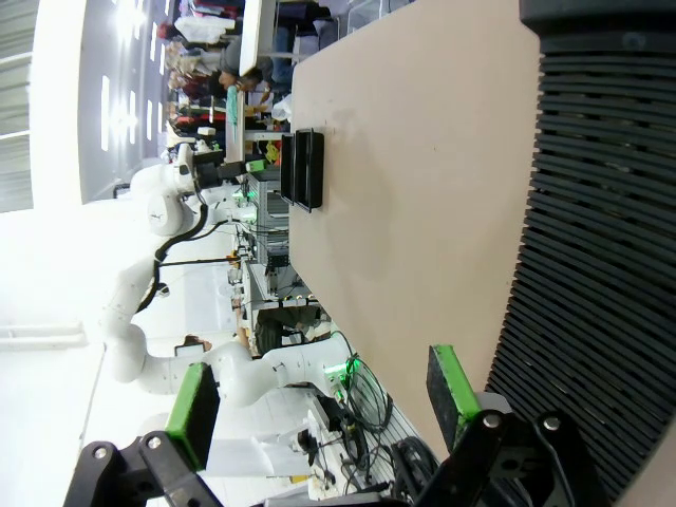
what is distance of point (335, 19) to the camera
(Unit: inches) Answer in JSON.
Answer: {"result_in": 106.8}
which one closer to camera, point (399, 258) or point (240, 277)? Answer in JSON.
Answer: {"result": "point (399, 258)"}
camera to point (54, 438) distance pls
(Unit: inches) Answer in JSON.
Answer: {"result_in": 101.8}
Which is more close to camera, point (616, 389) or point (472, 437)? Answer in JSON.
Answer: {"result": "point (472, 437)"}
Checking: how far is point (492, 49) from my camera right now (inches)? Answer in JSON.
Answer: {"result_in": 12.5}
